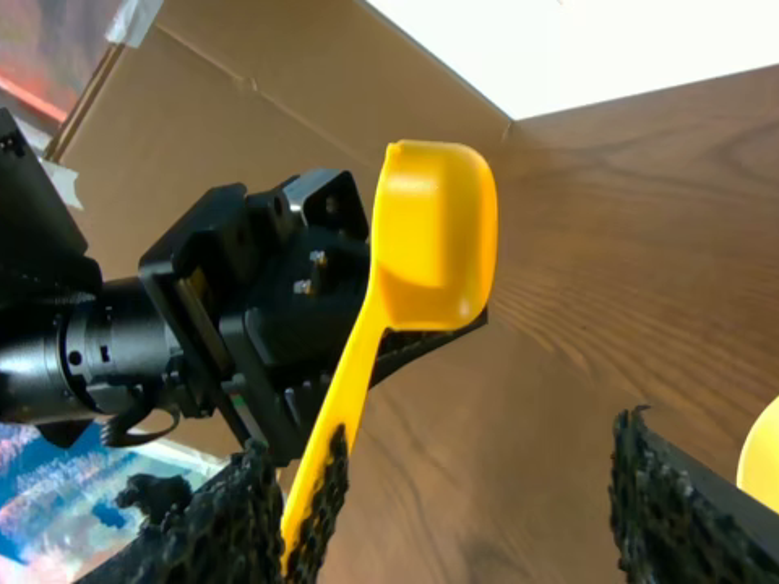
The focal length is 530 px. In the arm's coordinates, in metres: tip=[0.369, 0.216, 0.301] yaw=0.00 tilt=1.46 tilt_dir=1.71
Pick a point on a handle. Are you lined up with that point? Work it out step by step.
Handle: pixel (336, 404)
Where the gripper would land, going straight down: below the picture
Offset right in the picture ≈ -0.009 m
Offset up in the picture ≈ 0.016 m
Picture right, in the arm's axes = (cos(yaw), sin(yaw)) = (cos(0.00), sin(0.00)) = (1.000, 0.000)
Picture up, in the arm's axes = (-sin(yaw), cos(yaw)) = (0.000, 1.000)
Move = offset right * picture right + offset up * picture up = -0.009 * (1.000, 0.000) + 0.016 * (0.000, 1.000) = (-0.009, 0.016) m
Target = tip + move = (0.369, 0.216) + (-0.009, 0.016) = (0.360, 0.232) m
Distance to move = sqrt((-0.009)^2 + 0.016^2) = 0.018 m
Lined up (within 0.02 m)? 0.018 < 0.02, so yes
